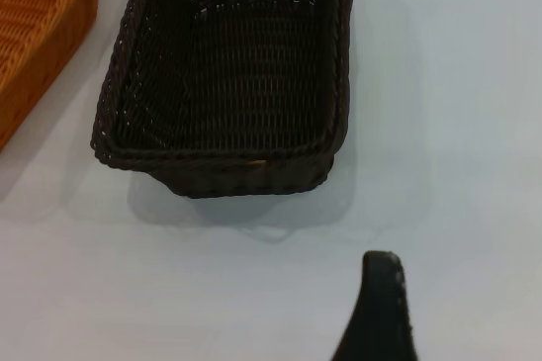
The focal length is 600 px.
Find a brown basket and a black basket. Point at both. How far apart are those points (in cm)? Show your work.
Brown basket: pixel (40, 5), depth ≈ 67.0 cm
Black basket: pixel (237, 54), depth ≈ 61.2 cm
Difference across the image ≈ 23.3 cm
Depth difference = 67.0 - 61.2 = 5.8 cm
Total distance = sqrt(difference across the image^2 + depth difference^2) = sqrt(23.3^2 + 5.8^2) = 24.0 cm
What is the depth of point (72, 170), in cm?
54.3
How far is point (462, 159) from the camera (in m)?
0.541
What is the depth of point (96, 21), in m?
0.649
